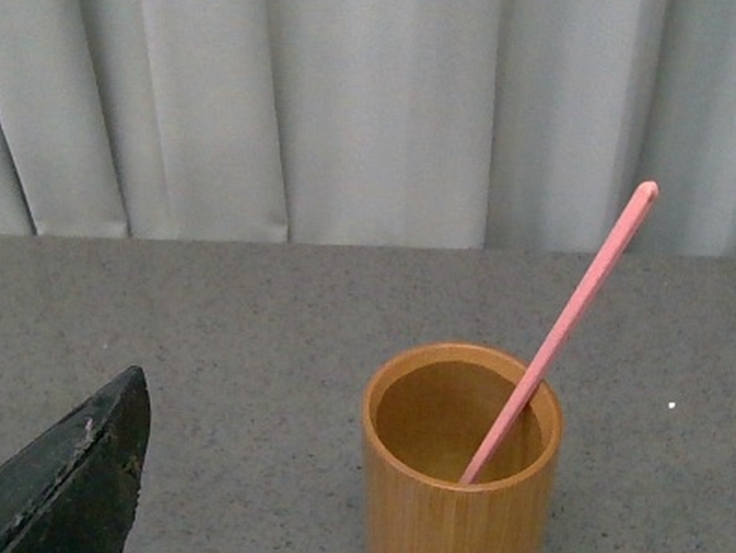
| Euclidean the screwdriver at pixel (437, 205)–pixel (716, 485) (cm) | not in view |
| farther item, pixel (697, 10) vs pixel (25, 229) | pixel (25, 229) |
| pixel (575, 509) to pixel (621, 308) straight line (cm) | 19.6 |
